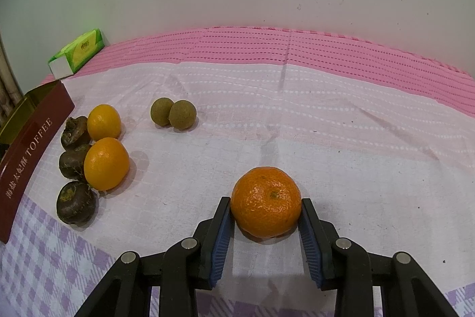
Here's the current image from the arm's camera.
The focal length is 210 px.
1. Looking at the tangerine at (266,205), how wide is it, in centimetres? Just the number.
3.8
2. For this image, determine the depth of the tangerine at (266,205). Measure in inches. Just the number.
3.9
